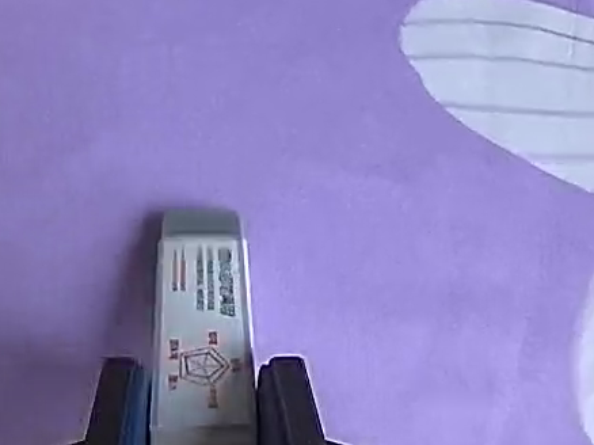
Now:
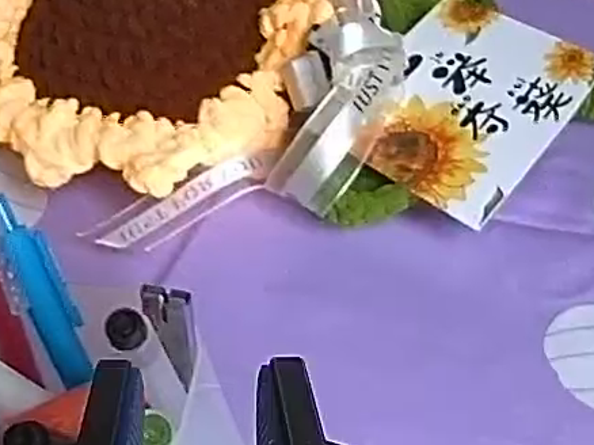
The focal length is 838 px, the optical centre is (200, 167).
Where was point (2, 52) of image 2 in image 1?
out of view
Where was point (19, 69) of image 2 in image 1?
out of view
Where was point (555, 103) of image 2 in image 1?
out of view
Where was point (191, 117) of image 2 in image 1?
out of view
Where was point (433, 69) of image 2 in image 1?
out of view
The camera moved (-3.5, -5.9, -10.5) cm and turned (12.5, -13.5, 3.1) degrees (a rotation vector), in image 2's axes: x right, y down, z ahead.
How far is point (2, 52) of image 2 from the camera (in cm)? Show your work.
Match in image 1: out of view, so can't triangulate
Depth by eye ≈ 42.3 cm
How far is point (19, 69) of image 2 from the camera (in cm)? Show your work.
Match in image 1: out of view, so can't triangulate
Depth by eye ≈ 40.9 cm
